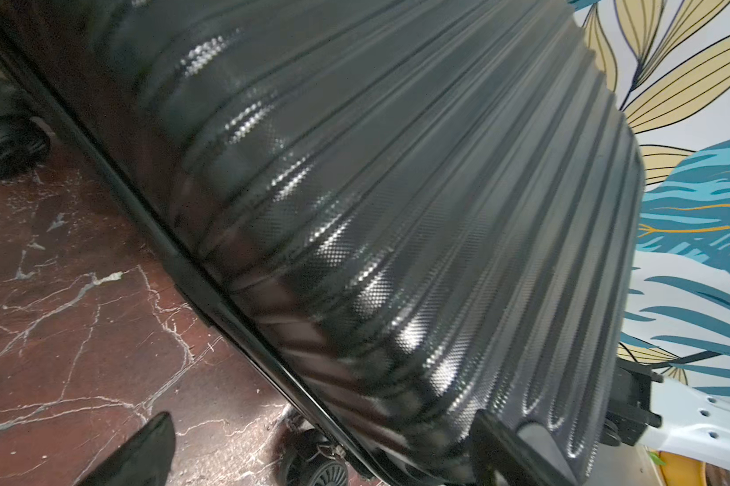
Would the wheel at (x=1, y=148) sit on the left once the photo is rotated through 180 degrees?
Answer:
No.
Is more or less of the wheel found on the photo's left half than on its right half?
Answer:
More.
